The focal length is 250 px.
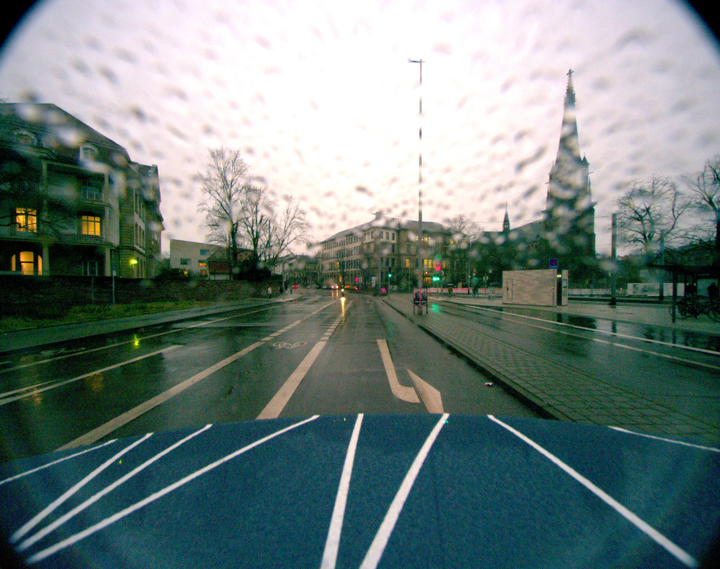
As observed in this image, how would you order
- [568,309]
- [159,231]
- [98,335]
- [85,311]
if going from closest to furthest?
1. [98,335]
2. [85,311]
3. [568,309]
4. [159,231]

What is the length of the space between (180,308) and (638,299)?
143 feet

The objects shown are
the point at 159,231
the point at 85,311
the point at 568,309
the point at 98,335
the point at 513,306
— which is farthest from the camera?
the point at 159,231

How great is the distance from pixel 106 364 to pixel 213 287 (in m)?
24.2

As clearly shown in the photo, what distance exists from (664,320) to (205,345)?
65.6 ft

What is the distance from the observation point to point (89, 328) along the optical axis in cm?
1017

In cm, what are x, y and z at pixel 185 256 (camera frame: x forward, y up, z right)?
(7697, 924, -5358)

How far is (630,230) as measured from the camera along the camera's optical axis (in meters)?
44.6

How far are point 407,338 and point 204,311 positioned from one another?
14.9m

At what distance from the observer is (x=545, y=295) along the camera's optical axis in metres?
18.8

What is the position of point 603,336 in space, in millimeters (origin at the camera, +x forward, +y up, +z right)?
(8772, -1684, 8398)

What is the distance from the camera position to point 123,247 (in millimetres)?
30776

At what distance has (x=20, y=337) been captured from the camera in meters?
8.33

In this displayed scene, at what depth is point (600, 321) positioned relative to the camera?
1190 centimetres

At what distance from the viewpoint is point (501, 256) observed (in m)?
69.2

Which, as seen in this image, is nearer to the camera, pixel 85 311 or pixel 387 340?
pixel 387 340

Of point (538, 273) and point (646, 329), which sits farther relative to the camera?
point (538, 273)

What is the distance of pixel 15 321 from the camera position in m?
11.0

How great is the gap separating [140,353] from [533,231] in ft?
65.2

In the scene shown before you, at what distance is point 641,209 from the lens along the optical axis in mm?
42001

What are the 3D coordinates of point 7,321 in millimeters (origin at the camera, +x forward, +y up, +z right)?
(10036, -1359, -14053)

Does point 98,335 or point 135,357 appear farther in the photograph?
point 98,335

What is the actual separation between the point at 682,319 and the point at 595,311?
6.18m
